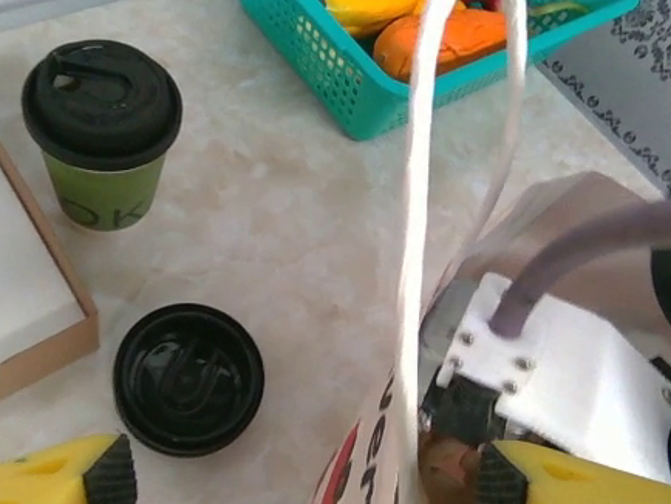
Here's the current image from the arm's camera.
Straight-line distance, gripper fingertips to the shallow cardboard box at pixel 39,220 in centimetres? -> 33.0
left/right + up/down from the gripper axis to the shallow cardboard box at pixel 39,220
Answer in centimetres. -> 16.6 left, 7.8 down
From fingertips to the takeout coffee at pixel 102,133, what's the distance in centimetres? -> 27.1
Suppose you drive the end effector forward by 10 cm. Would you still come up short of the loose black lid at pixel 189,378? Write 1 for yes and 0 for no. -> 1
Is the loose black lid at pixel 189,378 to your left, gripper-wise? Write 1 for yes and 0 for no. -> 1
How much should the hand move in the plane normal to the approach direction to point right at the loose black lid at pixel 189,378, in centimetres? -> 7.2 left, 16.5 down
